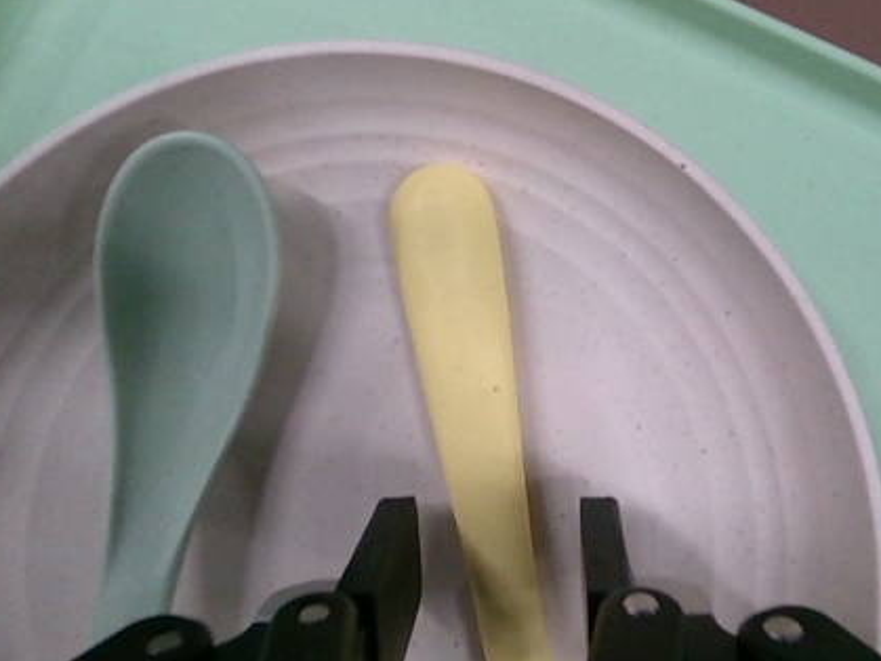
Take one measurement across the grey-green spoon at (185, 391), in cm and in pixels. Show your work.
True span ≈ 7.7 cm
Edge pixels: (185, 544), (187, 132)
Span in pixels = √((187 - 185)² + (544 - 132)²) = 412 px
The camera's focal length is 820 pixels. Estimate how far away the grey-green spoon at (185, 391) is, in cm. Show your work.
Depth = focal length · true span / span in pixels = 820 · 7.7 / 412 = 15.3 cm
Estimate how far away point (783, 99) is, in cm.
18.6
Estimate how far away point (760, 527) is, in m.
0.170
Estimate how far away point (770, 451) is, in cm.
16.8
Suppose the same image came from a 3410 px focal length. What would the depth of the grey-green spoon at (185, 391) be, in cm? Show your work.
Depth = focal length · true span / span in pixels = 3410 · 7.7 / 412 = 63.7 cm
